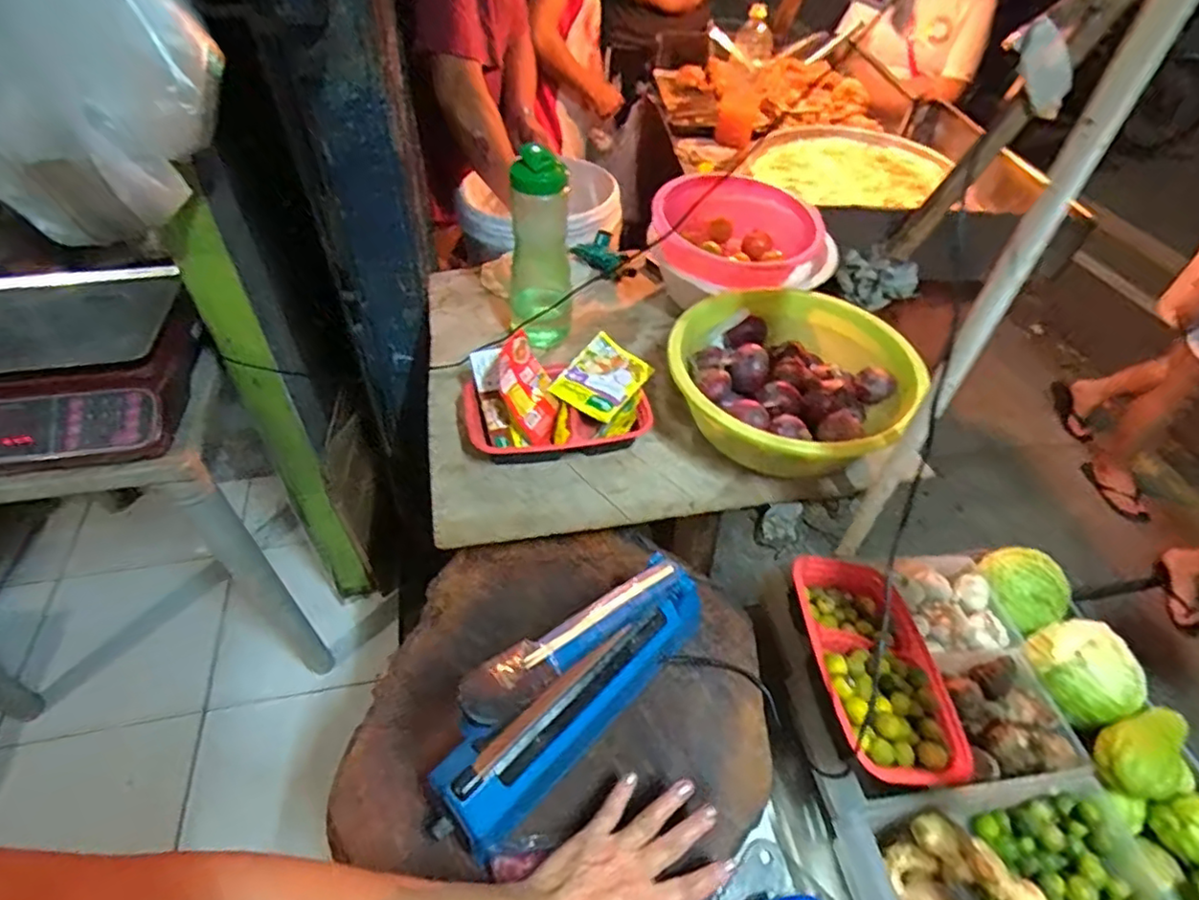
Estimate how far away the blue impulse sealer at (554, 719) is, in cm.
53.8
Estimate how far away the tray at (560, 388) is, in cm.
79.2
